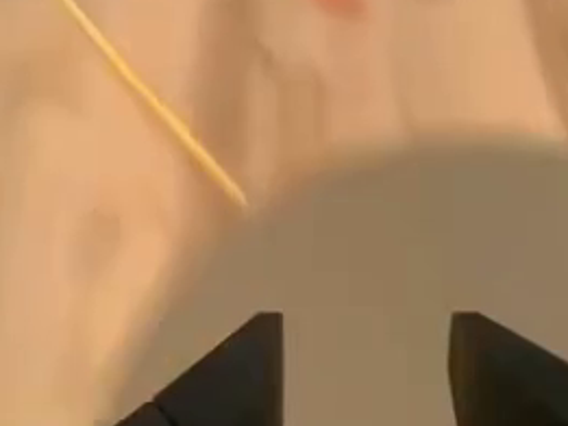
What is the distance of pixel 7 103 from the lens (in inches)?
16.75

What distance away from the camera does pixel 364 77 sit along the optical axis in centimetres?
43.4

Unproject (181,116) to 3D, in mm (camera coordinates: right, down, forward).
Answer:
(-60, -57, 417)

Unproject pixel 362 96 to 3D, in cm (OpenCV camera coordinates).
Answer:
(4.7, -7.0, 42.4)

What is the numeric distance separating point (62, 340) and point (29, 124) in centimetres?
14.5

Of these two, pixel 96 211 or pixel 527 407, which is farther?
pixel 96 211

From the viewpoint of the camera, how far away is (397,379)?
1.043ft

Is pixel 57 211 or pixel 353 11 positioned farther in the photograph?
pixel 353 11

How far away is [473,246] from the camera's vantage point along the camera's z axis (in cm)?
35.9

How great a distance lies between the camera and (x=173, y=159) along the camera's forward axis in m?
0.398

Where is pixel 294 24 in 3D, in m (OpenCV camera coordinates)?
(0.007, -0.123, 0.463)

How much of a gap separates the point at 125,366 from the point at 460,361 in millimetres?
252

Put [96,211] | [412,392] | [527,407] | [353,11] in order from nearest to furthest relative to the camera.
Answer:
[527,407], [412,392], [96,211], [353,11]

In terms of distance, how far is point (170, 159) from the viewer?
39.8cm

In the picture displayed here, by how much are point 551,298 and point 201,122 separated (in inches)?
8.47

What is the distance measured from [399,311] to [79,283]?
0.158 metres

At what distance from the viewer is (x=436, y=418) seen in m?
0.307

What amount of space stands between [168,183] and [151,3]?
0.515 ft

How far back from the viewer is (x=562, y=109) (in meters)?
0.415

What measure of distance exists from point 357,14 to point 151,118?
157 millimetres

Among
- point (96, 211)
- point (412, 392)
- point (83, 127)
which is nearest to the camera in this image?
point (412, 392)

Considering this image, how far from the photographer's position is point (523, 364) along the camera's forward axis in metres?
0.084

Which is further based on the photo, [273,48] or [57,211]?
[273,48]
